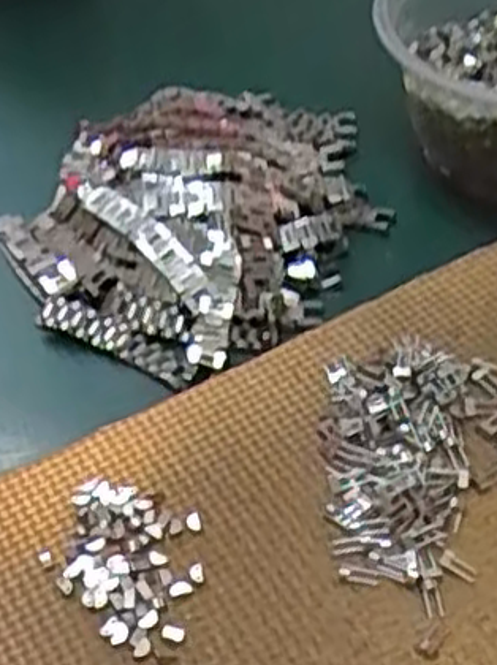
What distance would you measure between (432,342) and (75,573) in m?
0.15

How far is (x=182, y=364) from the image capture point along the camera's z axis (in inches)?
15.11

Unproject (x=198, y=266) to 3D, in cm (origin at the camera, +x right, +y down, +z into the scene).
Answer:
(-1.9, -2.4, 39.4)

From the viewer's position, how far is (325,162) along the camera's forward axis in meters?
0.45

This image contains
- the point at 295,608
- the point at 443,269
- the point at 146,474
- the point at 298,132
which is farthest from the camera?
the point at 298,132

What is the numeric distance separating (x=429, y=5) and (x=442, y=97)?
1.96 inches

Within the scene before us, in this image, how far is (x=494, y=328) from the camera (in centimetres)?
37.8

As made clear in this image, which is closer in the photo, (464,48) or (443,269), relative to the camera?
(443,269)

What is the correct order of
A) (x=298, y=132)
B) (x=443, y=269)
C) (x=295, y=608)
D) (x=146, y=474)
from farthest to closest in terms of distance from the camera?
(x=298, y=132)
(x=443, y=269)
(x=146, y=474)
(x=295, y=608)

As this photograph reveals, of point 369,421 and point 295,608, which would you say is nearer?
point 295,608

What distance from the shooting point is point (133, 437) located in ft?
1.16

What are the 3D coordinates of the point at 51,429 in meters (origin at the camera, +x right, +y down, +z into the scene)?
(-0.071, 0.035, 0.374)

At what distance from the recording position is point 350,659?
288 millimetres

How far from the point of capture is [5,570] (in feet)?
1.04

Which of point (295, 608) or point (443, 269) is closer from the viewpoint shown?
point (295, 608)

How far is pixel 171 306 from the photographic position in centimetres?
39.4

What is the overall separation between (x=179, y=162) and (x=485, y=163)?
0.400 ft

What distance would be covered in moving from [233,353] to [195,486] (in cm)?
6.5

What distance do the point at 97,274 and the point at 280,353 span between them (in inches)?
3.21

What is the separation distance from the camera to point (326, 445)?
1.122 feet

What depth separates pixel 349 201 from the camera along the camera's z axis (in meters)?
0.44

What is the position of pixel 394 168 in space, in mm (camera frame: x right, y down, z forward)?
(64, -70, 464)

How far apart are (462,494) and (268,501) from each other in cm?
6.2
